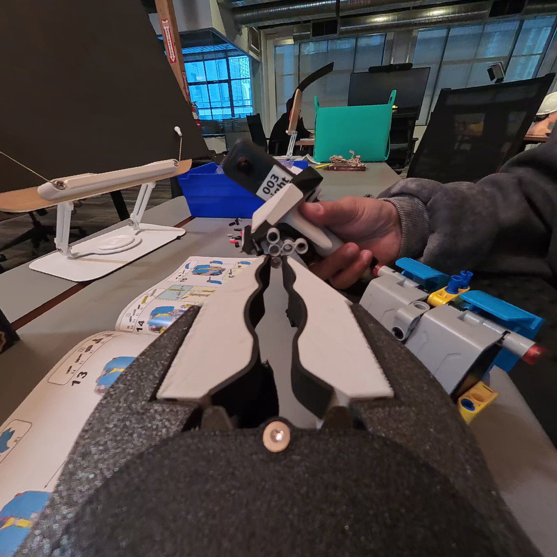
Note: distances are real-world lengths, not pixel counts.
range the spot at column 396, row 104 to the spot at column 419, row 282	623 centimetres
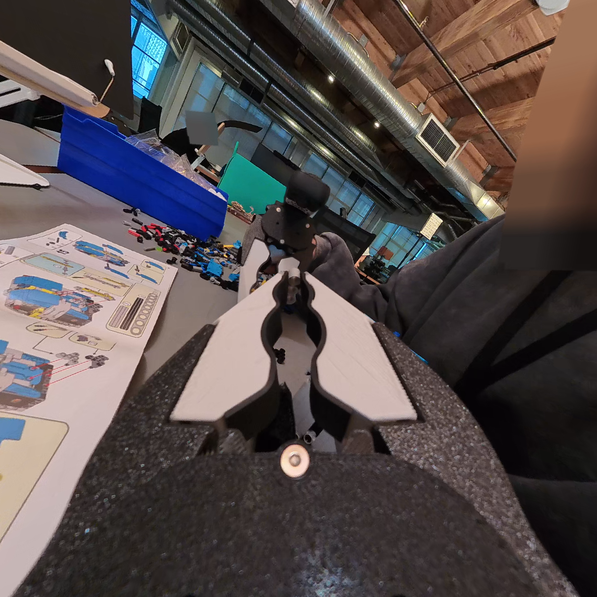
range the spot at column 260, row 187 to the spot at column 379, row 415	153 centimetres
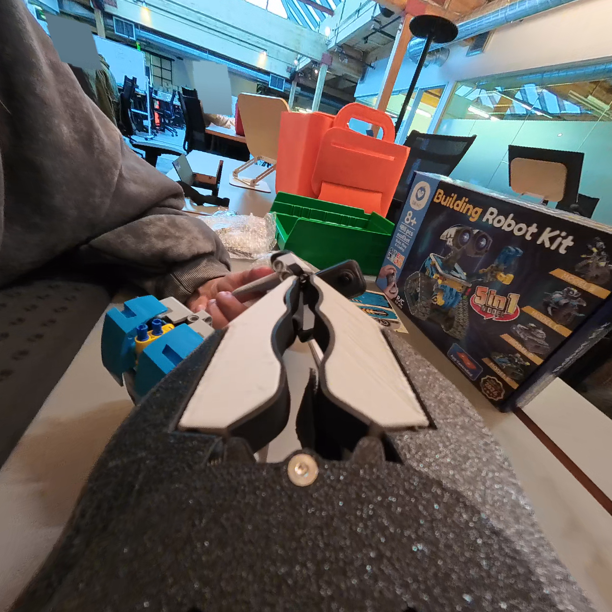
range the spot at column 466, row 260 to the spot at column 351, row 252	23 centimetres
